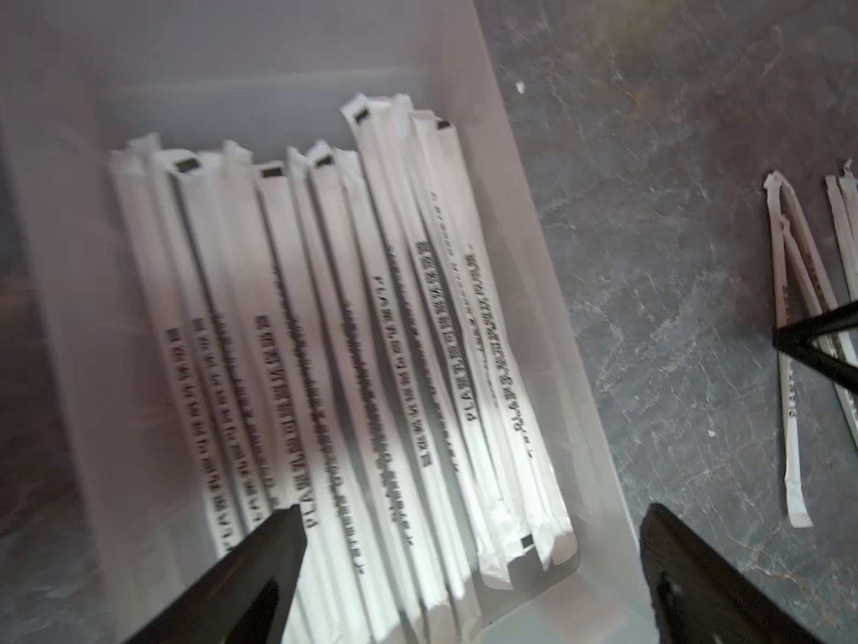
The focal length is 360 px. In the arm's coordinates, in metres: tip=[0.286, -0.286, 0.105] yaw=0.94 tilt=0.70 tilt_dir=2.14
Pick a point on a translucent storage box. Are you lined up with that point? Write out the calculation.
Translucent storage box: pixel (103, 72)
Going straight down, the gripper lands at: (417, 461)
Gap right in the picture ~ -0.144 m
Gap up in the picture ~ 0.161 m
Picture right, in the arm's axes = (cos(yaw), sin(yaw)) = (cos(0.94), sin(0.94)) = (0.590, 0.808)
Picture up, in the arm's axes = (-sin(yaw), cos(yaw)) = (-0.808, 0.590)
Move = gap right * picture right + gap up * picture up = -0.144 * (0.590, 0.808) + 0.161 * (-0.808, 0.590) = (-0.215, -0.021) m
New position = tip + move = (0.286, -0.286) + (-0.215, -0.021) = (0.071, -0.307) m
Distance to move = sqrt((-0.215)**2 + (-0.021)**2) = 0.216 m
Lined up (within 0.02 m)? 0.216 >= 0.02, so no
